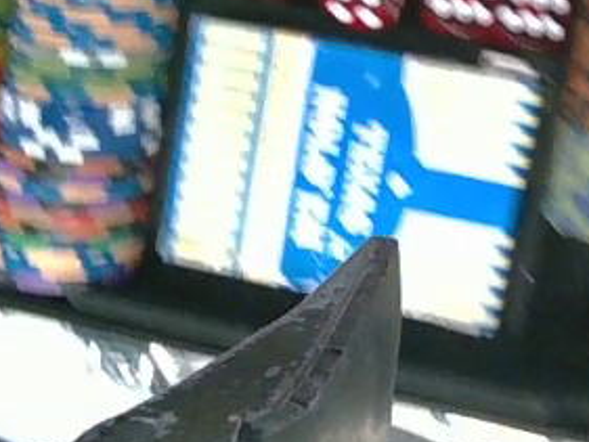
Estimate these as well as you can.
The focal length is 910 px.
Relative to the camera, the spot at (78, 109) sits at a depth of 23.8 cm.
The real-world distance between the spot at (321, 237) and the spot at (175, 342) is approximately 4.6 cm.
In this photo, of the spot at (372, 277) and the spot at (434, 254), the more distant one is the spot at (434, 254).
The spot at (78, 109) and the spot at (195, 105) sit about 2.8 cm from each other.
The spot at (114, 348) and the spot at (372, 277) sit about 15.0 cm from each other.
The spot at (195, 105) sits 24.4 cm from the camera.
